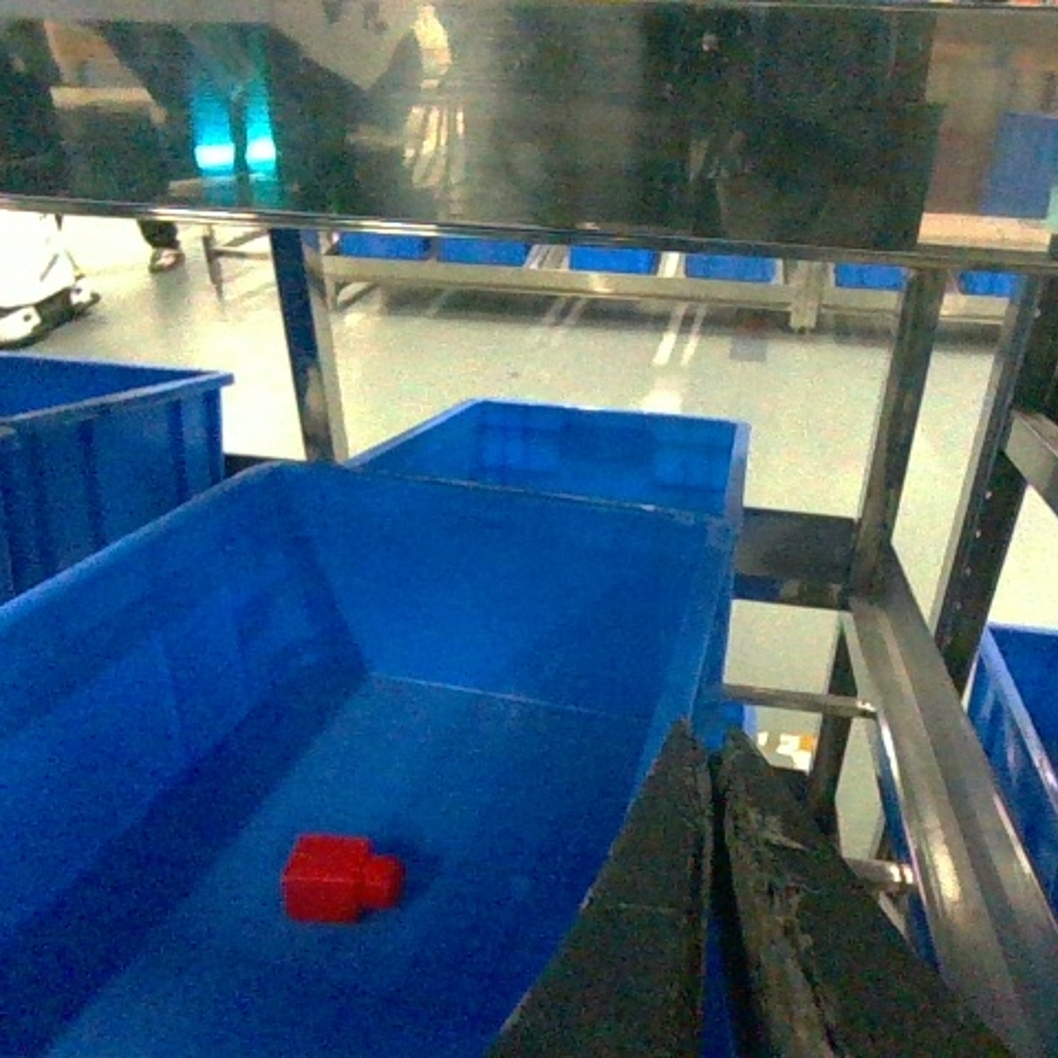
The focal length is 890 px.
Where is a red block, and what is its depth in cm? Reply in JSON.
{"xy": [338, 878], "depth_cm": 45.2}
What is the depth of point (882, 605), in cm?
93.2
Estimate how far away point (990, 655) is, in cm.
114.3
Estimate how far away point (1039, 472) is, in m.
0.782
